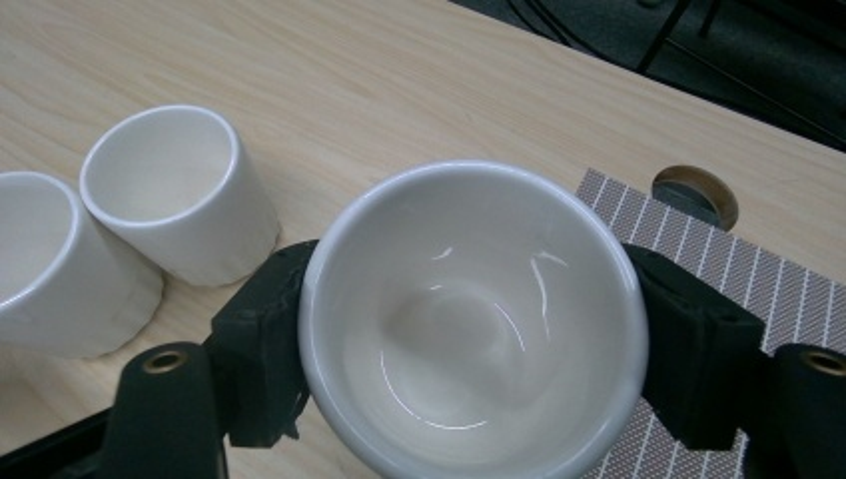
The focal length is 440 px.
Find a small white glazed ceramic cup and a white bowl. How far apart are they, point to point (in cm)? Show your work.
Small white glazed ceramic cup: pixel (174, 194), depth ~ 21.4 cm
White bowl: pixel (473, 318), depth ~ 10.5 cm
Offset in the image plane ~ 14.1 cm
Depth offset = 21.4 - 10.5 = 10.9 cm
Distance = sqrt(offset in the image plane**2 + depth offset**2) = sqrt(14.1**2 + 10.9**2) = 17.8 cm
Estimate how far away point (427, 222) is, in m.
0.094
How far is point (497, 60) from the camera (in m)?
0.305
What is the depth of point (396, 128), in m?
0.274
